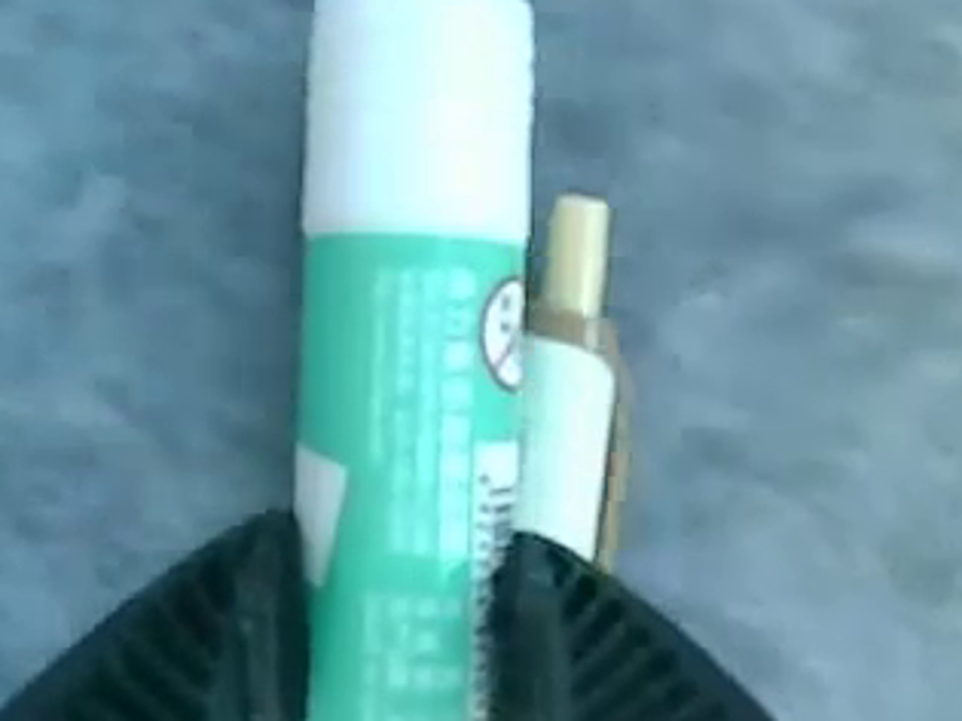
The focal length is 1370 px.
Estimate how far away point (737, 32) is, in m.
0.138
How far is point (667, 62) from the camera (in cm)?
13.7
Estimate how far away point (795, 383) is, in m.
0.139
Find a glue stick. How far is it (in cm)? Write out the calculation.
Position in the image: (419, 68)
Edges: (298, 465), (518, 473)
Size in pixels = √((518 − 298)² + (473 − 465)²) = 220 px
Real size ≈ 1.9 cm
Distance = focal length × real size ÷ size in pixels = 1370 × 1.9 ÷ 220 = 11.8 cm
